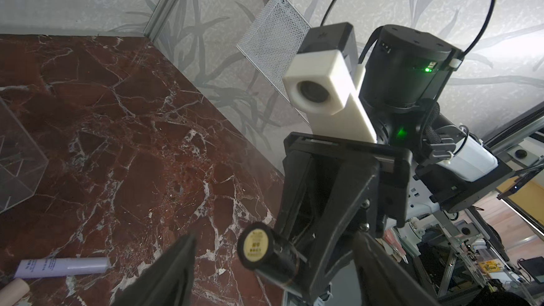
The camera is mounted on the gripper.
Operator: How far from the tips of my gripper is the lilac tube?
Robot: ~30.6 cm.
